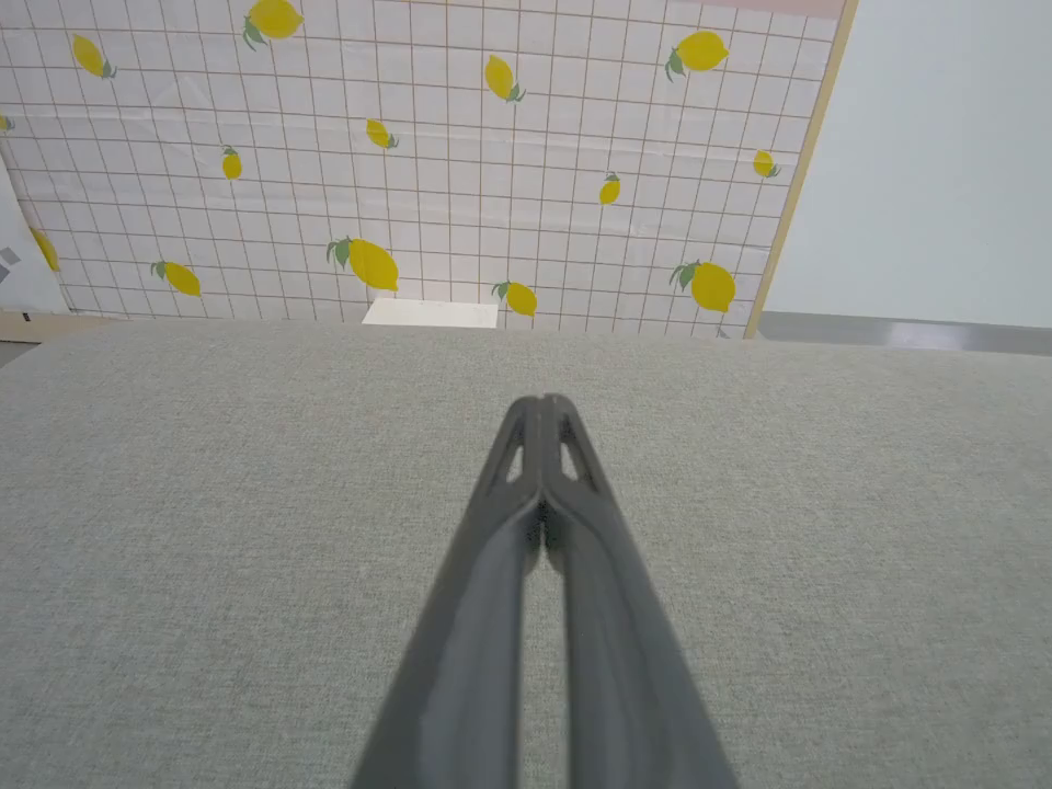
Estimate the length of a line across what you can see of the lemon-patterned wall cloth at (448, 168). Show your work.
True span: about 124.7 cm
Opposite edges: (10, 168), (795, 168)
Span in pixels = 795 - 10 = 785 px
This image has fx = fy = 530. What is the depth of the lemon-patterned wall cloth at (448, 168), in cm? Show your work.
Distance from the camera = focal length * true span / span in pixels = 530 * 124.7 / 785 = 84.2 cm
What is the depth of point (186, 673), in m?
0.19
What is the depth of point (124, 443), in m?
0.29
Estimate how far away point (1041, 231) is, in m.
1.05
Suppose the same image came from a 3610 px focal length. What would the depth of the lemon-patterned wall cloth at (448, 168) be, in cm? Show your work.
Distance from the camera = focal length * true span / span in pixels = 3610 * 124.7 / 785 = 573.5 cm
